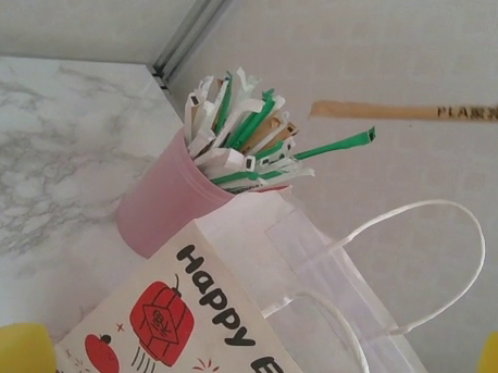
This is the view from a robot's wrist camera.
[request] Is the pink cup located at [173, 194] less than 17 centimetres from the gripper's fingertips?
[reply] No.
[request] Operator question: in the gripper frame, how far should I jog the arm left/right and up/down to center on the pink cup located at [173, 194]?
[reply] 10.3 centimetres to the left, 13.2 centimetres down.
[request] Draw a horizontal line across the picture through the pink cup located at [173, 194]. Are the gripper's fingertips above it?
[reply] No.
